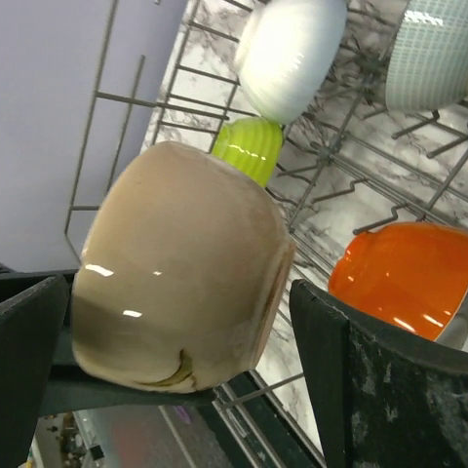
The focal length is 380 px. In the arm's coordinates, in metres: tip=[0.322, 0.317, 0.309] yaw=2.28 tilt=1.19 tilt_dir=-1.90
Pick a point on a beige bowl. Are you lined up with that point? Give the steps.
Beige bowl: at (189, 251)
Going straight down, the gripper lands at: (176, 286)
Offset right in the image ≈ 0.015 m
Offset up in the image ≈ 0.014 m
Image right, in the arm's axes = (cos(yaw), sin(yaw)) = (cos(2.28), sin(2.28)) = (-0.651, 0.759)
Image up, in the arm's axes = (-sin(yaw), cos(yaw)) = (-0.759, -0.651)
Move = offset right · image right + offset up · image up = 0.015 · (-0.651, 0.759) + 0.014 · (-0.759, -0.651) = (-0.020, 0.002) m
Target = tip + move = (0.322, 0.317) + (-0.020, 0.002) = (0.302, 0.319) m
Length of the move = √((-0.020)² + 0.002²) = 0.02010 m
Lined up (within 0.02 m)? 0.02010 ≥ 0.02, so no
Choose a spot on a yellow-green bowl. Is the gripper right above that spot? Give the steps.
Yellow-green bowl: at (248, 143)
Going straight down, the gripper lands at: (176, 286)
Offset right in the image ≈ -0.128 m (as if seen from straight overhead; perspective puts the point's pixel right of the landing spot)
Offset up in the image ≈ 0.121 m
Image right, in the arm's axes = (cos(yaw), sin(yaw)) = (cos(2.28), sin(2.28)) = (-0.651, 0.759)
Image up, in the arm's axes = (-sin(yaw), cos(yaw)) = (-0.759, -0.651)
Move = offset right · image right + offset up · image up = -0.128 · (-0.651, 0.759) + 0.121 · (-0.759, -0.651) = (-0.009, -0.176) m
Target = tip + move = (0.322, 0.317) + (-0.009, -0.176) = (0.313, 0.141) m
Length of the move = √((-0.009)² + (-0.176)²) = 0.176 m
Lined up (within 0.02 m)? 0.176 ≥ 0.02, so no
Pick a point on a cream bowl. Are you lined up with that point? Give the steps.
Cream bowl: at (291, 38)
Going straight down, the gripper lands at: (176, 286)
Offset right in the image ≈ -0.060 m (as if seen from straight overhead; perspective puts the point's pixel right of the landing spot)
Offset up in the image ≈ 0.187 m
Image right, in the arm's axes = (cos(yaw), sin(yaw)) = (cos(2.28), sin(2.28)) = (-0.651, 0.759)
Image up, in the arm's axes = (-sin(yaw), cos(yaw)) = (-0.759, -0.651)
Move = offset right · image right + offset up · image up = -0.060 · (-0.651, 0.759) + 0.187 · (-0.759, -0.651) = (-0.103, -0.167) m
Target = tip + move = (0.322, 0.317) + (-0.103, -0.167) = (0.219, 0.150) m
Length of the move = √((-0.103)² + (-0.167)²) = 0.196 m
Lined up (within 0.02 m)? 0.196 ≥ 0.02, so no
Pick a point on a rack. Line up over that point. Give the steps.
Rack: at (354, 156)
Going straight down, the gripper lands at: (176, 286)
Offset right in the image ≈ -0.080 m (as if seen from straight overhead; perspective puts the point's pixel right of the landing spot)
Offset up in the image ≈ 0.116 m
Image right, in the arm's axes = (cos(yaw), sin(yaw)) = (cos(2.28), sin(2.28)) = (-0.651, 0.759)
Image up, in the arm's axes = (-sin(yaw), cos(yaw)) = (-0.759, -0.651)
Move = offset right · image right + offset up · image up = -0.080 · (-0.651, 0.759) + 0.116 · (-0.759, -0.651) = (-0.036, -0.136) m
Target = tip + move = (0.322, 0.317) + (-0.036, -0.136) = (0.286, 0.181) m
Length of the move = √((-0.036)² + (-0.136)²) = 0.141 m
Lined up to begin with (within 0.02 m)? 0.141 ≥ 0.02, so no
